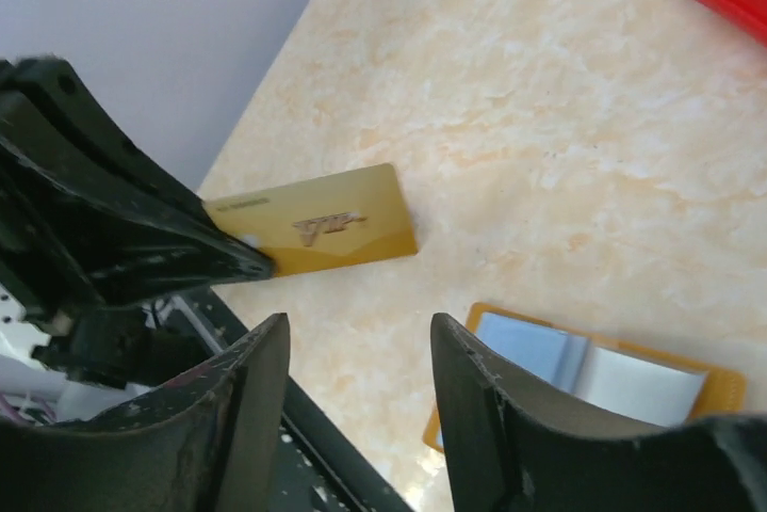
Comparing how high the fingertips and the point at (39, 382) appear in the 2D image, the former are higher.
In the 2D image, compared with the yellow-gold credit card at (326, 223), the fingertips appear lower.
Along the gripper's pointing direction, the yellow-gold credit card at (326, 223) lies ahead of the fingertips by 6 centimeters.
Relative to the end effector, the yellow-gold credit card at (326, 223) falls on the left.
